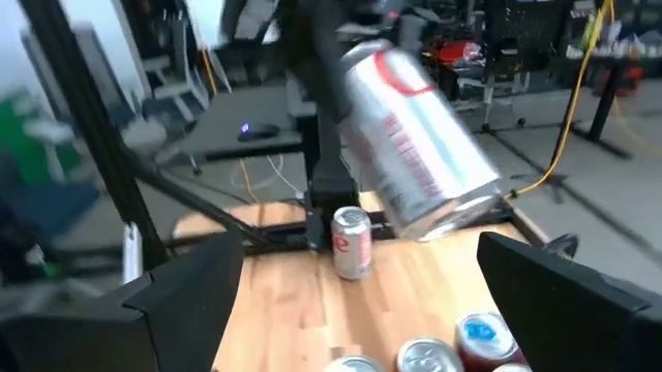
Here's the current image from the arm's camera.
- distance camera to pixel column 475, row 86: 343cm
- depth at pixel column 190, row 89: 264cm
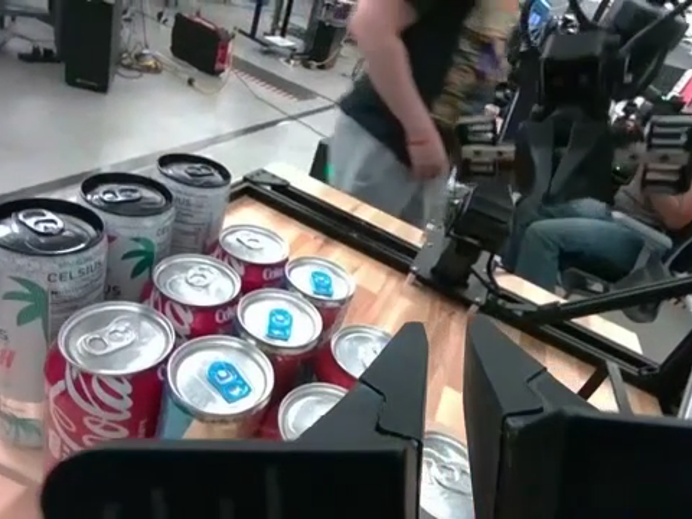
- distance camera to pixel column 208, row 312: 30cm
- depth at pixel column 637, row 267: 177cm
